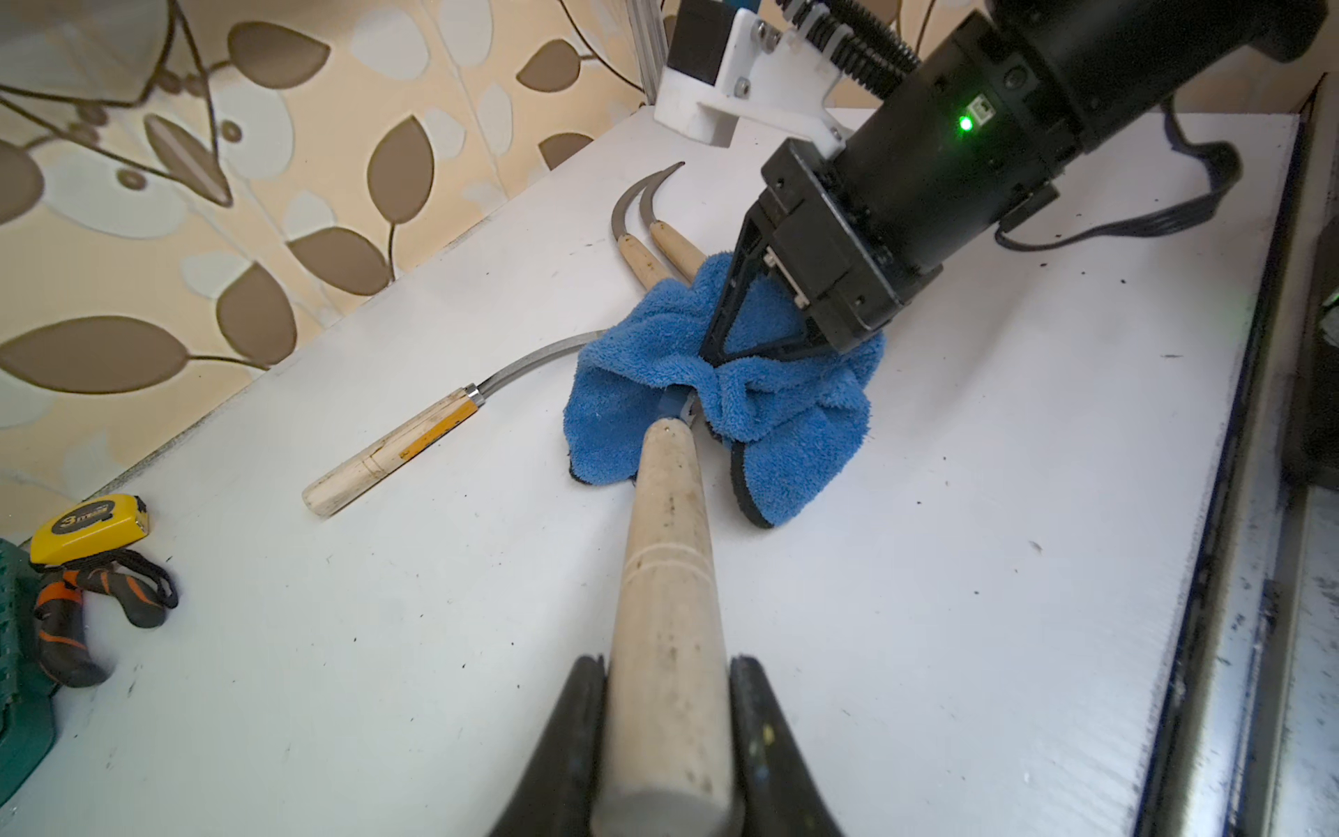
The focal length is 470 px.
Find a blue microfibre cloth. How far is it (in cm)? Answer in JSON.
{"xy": [788, 411], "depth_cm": 22.7}
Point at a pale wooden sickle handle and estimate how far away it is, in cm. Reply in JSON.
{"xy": [337, 489], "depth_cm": 34.0}
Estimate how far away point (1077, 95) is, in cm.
14.0
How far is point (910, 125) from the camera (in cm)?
16.1
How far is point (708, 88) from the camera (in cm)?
20.0
